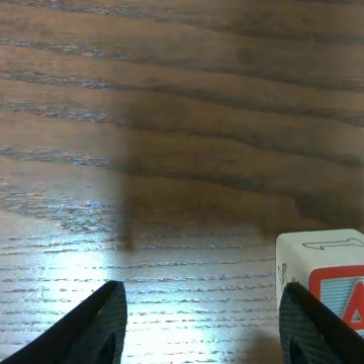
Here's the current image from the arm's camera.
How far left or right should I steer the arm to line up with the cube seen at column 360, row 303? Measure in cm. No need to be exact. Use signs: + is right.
4
